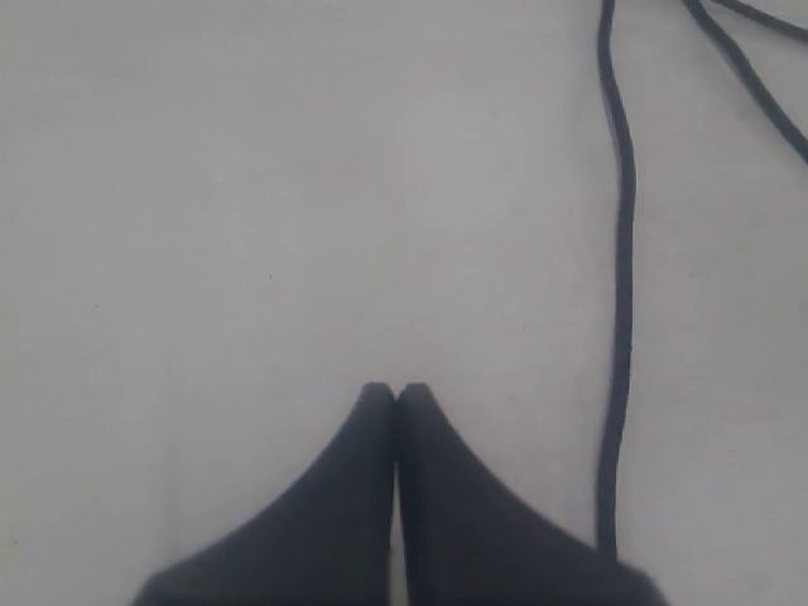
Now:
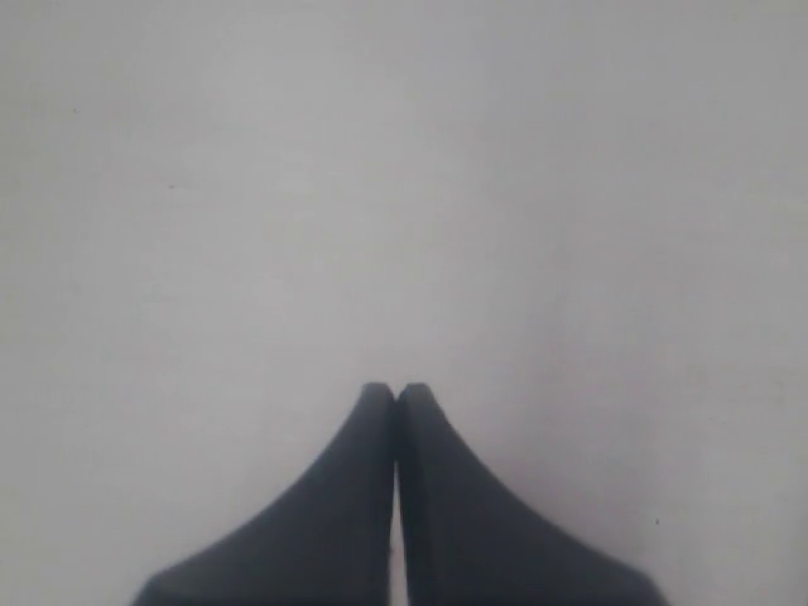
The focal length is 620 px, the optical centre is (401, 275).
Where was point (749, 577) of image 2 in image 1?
[367, 285]
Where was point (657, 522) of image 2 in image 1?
[290, 267]
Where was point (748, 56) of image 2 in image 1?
out of view
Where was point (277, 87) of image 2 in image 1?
out of view
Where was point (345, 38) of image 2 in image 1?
out of view
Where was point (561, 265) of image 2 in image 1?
[189, 108]
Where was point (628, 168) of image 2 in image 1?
[237, 34]
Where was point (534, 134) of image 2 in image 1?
[155, 22]
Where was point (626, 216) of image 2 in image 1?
[240, 66]
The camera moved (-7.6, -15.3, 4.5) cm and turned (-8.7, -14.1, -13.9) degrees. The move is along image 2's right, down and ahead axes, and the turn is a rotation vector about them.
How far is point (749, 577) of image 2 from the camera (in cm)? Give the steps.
In image 1: (367, 285)
Lens distortion: small
Without the rotation = (367, 285) rotated by (8.7, 14.1, 13.9) degrees = (530, 200)
Parallax in y = 200 − 577 = -377 px
Pixels from centre = 200 − 275 = -75 px
Depth = (focal length × move down − pixels from centre × move ahead) ÷ parallax = (620 × (-15.3) − (-75) × 4.5) ÷ (-377) = (-9486 − (-337.5)) ÷ (-377) = -9148.5 ÷ (-377) = 24.3 cm
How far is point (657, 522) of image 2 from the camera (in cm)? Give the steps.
In image 1: (290, 267)
Lens distortion: small
Without the rotation = (290, 267) rotated by (8.7, 14.1, 13.9) degrees = (459, 165)
Parallax in y = 165 − 522 = -357 px
Pixels from centre = 165 − 275 = -110 px
Depth = (focal length × move down − pixels from centre × move ahead) ÷ parallax = (620 × (-15.3) − (-110) × 4.5) ÷ (-357) = (-9486 − (-495)) ÷ (-357) = -8991 ÷ (-357) = 25.2 cm
